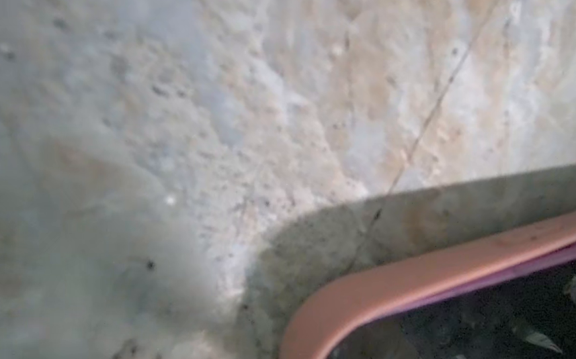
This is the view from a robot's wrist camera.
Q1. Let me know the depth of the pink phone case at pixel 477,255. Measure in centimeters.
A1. 9.0 cm.

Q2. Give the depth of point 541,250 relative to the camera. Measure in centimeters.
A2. 9.1 cm.

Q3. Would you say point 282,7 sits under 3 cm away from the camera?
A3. No.

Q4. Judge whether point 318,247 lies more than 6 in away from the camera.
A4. No.

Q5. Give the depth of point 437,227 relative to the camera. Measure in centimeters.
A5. 9.4 cm.

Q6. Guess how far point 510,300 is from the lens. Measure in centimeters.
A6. 9.2 cm.

